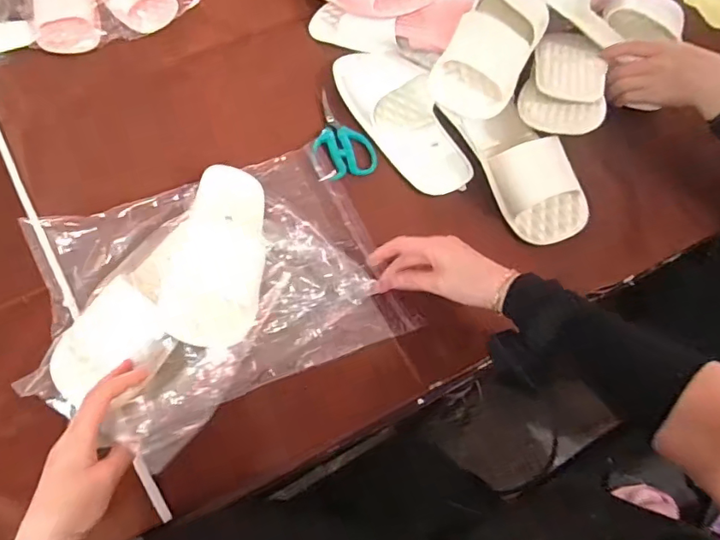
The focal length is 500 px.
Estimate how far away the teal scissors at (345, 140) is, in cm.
69.1
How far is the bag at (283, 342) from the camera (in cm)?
54.9
